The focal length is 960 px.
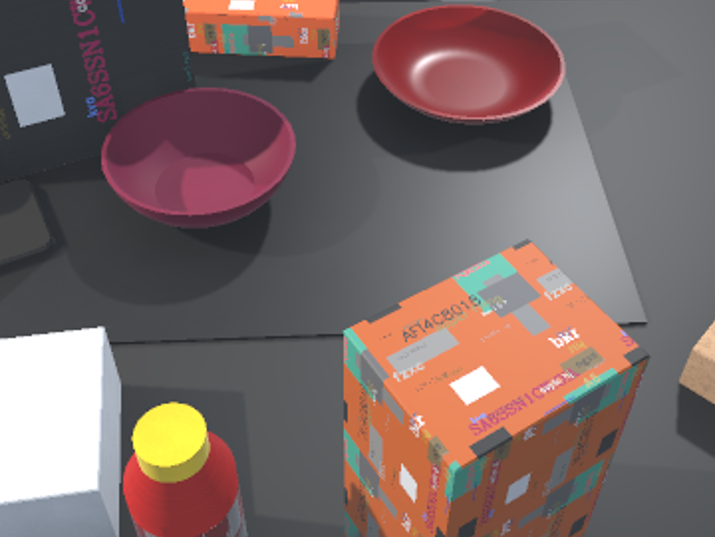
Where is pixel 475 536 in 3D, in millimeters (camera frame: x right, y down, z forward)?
(46, 103, 376)

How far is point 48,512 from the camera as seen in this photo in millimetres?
454

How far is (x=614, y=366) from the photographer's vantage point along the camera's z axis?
352 millimetres

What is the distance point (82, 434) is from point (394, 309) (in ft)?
0.608

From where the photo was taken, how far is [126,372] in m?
0.555

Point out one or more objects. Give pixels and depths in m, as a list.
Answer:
- box [479,438]: 0.332 m
- bottle [185,504]: 0.407 m
- bowl [467,64]: 0.741 m

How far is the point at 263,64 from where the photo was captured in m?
0.746

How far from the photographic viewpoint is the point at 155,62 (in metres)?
0.641

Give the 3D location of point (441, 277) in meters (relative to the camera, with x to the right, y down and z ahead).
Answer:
(0.053, 0.005, 0.601)

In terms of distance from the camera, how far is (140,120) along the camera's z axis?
65.2cm

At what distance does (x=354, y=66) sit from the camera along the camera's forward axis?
0.745 m

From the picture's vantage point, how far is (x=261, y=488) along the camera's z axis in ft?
1.662
